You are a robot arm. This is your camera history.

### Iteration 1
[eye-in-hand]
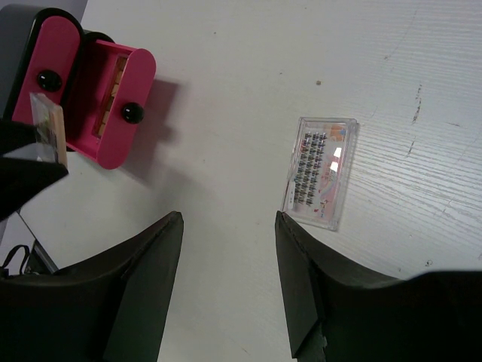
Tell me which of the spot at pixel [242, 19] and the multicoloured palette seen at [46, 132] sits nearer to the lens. It looks like the multicoloured palette seen at [46, 132] is nearer.
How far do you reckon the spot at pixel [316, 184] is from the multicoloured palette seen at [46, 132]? Looks like 288 millimeters.
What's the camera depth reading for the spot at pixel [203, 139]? 437 millimeters from the camera.
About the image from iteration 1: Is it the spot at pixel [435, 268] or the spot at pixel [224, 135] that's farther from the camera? Farther: the spot at pixel [224, 135]

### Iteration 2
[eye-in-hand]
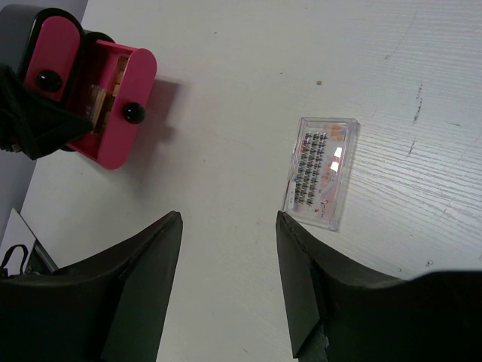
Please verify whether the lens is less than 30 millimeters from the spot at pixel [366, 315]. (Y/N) N

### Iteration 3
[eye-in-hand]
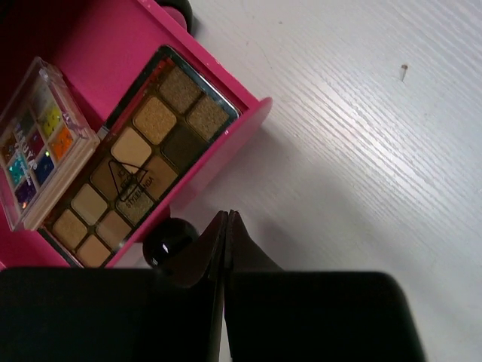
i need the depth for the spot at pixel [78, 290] That's 32 millimeters.
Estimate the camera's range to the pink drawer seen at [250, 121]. It's about 128 millimeters away.
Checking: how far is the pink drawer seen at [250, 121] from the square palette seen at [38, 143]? Looks like 122 millimeters.
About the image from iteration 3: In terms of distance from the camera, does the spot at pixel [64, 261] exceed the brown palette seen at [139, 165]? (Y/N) Y
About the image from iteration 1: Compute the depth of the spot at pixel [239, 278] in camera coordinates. I'd estimate 366 millimeters.
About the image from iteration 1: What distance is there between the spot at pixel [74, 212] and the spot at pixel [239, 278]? Approximately 444 millimeters.
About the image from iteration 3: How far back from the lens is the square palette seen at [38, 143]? I'd estimate 163 millimeters.
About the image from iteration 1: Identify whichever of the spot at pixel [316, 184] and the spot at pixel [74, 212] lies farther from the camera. The spot at pixel [74, 212] sits farther back.
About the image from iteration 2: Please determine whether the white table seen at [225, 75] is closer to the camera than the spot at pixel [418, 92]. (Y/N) N
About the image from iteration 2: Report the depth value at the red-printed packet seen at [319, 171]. Roughly 326 millimeters from the viewpoint.
